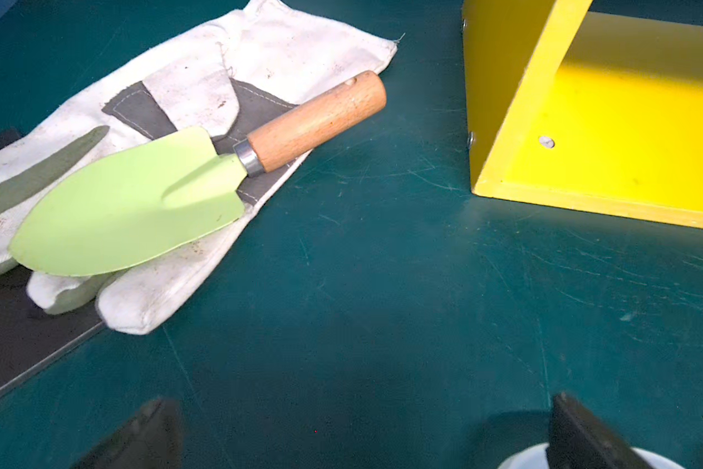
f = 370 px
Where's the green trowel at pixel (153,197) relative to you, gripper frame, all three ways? 104 millimeters to the left, 1 millimeter up, 102 millimeters forward
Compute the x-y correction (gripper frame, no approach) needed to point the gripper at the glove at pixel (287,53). 56 millimeters to the left, then 48 millimeters up
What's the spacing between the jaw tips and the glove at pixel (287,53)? 235 millimeters
